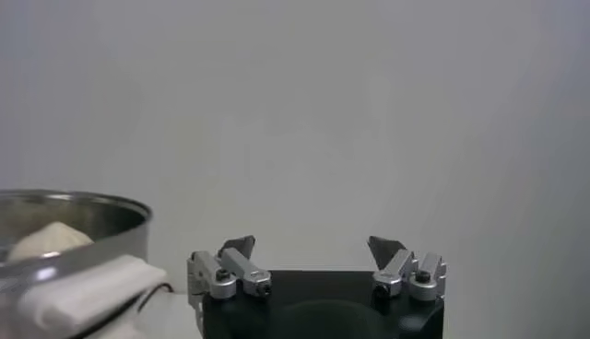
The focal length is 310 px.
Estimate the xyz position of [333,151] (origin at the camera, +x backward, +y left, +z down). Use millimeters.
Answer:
(-530, -60, -37)

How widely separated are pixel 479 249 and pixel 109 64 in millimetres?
763

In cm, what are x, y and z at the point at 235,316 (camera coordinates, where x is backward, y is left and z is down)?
(-13.2, 2.7, 6.2)

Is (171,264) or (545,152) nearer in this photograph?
(545,152)

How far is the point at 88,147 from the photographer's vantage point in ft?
2.037

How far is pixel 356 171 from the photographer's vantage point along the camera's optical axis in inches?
20.66

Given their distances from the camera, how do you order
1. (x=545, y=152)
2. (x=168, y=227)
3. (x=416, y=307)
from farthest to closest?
(x=168, y=227)
(x=545, y=152)
(x=416, y=307)

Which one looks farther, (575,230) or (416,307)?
(575,230)

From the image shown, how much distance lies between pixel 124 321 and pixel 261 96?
1.315ft

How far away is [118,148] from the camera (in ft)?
2.000

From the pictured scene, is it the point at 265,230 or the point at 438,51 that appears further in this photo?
the point at 265,230

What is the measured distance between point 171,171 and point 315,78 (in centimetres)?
32.7

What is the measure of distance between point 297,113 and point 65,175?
504 millimetres

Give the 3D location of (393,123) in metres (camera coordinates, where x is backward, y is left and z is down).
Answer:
(-0.508, -0.158, -0.082)

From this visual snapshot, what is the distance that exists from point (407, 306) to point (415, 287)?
1.2cm

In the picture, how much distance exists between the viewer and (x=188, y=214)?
1.923 feet

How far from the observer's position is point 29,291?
194mm

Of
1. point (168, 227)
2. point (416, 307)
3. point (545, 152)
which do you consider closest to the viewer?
point (416, 307)

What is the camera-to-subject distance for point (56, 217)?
0.400 metres

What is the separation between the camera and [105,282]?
0.724 feet

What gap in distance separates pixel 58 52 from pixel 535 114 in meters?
0.888

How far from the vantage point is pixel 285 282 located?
6.28 inches

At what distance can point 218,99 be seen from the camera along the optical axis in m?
0.567
